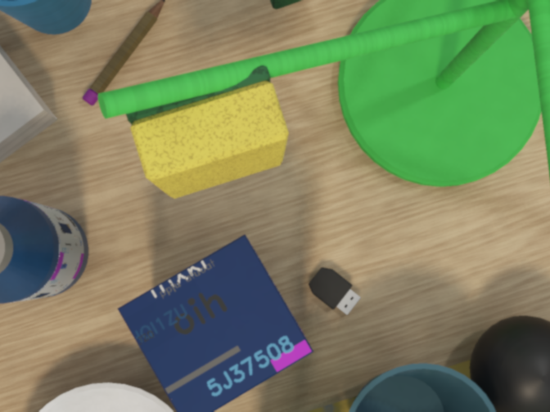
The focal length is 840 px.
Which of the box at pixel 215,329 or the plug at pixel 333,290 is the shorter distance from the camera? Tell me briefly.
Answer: The box is closer.
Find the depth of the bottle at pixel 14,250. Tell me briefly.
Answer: 424 millimetres.
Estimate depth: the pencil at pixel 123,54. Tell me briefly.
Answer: It's 535 millimetres away.
